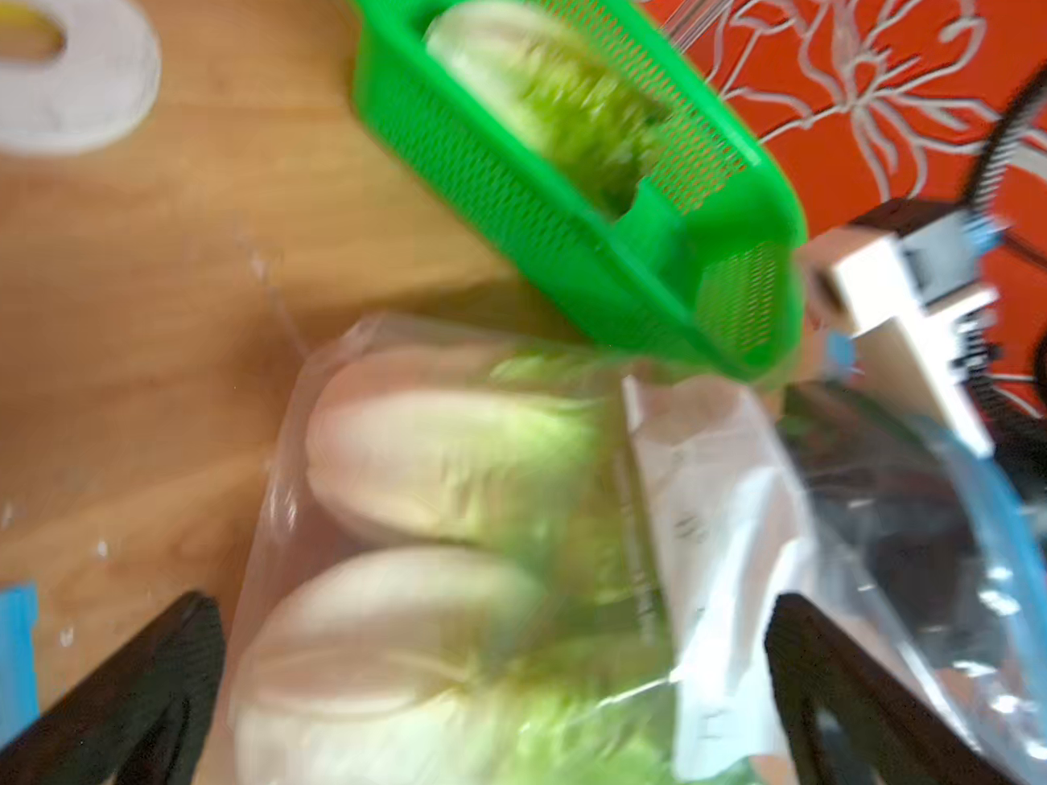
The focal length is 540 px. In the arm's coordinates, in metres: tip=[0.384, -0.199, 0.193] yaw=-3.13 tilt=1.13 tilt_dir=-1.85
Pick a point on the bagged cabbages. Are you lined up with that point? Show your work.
Bagged cabbages: at (437, 450)
Spot straight below the gripper: (271, 662)
Gap right in the picture ≈ 0.028 m
Gap up in the picture ≈ 0.064 m
Picture right, in the arm's axes = (cos(yaw), sin(yaw)) = (cos(-3.13), sin(-3.13)) = (-1.000, -0.012)
Picture up, in the arm's axes = (-sin(yaw), cos(yaw)) = (0.012, -1.000)
Move = gap right × picture right + gap up × picture up = 0.028 × (-1.000, -0.012) + 0.064 × (0.012, -1.000) = (-0.027, -0.064) m
New position = tip + move = (0.384, -0.199) + (-0.027, -0.064) = (0.357, -0.263) m
Distance to move = √((-0.027)² + (-0.064)²) = 0.069 m
Lined up (within 0.02 m)? 0.069 ≥ 0.02, so no
